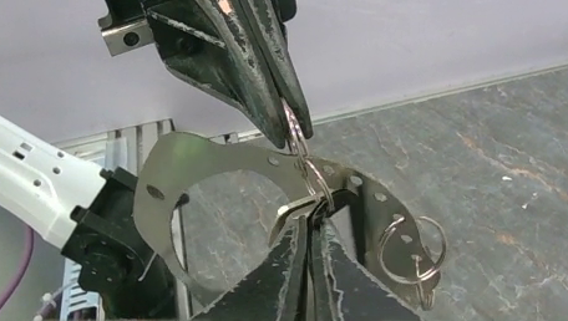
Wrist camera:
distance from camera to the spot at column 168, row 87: 76.0 cm.
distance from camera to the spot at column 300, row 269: 10.5 cm.
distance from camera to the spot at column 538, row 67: 81.1 cm.
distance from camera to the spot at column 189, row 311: 53.8 cm.
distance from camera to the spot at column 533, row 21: 81.6 cm.
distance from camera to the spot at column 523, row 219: 57.4 cm.
